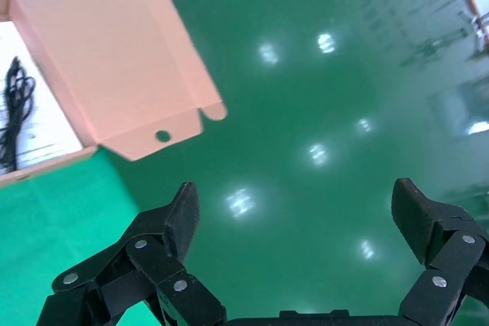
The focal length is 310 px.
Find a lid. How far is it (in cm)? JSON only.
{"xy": [115, 71], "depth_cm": 46.9}
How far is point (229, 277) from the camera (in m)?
0.579
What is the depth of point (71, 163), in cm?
44.2
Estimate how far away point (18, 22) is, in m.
0.436
